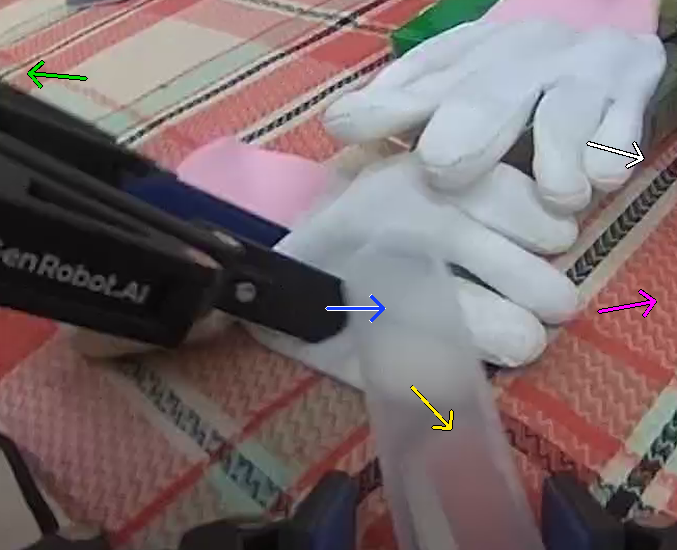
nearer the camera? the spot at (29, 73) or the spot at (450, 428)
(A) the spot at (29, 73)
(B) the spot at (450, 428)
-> (B)
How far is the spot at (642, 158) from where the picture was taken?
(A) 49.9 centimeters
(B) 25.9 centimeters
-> (B)
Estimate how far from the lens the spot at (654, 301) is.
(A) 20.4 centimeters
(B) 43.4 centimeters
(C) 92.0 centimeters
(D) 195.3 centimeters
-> (A)
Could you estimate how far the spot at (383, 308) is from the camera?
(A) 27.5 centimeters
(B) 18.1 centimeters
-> (B)
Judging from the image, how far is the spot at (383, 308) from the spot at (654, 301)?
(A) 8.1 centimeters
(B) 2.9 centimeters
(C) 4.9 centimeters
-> (A)
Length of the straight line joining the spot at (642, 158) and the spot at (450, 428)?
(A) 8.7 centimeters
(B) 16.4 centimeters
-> (B)
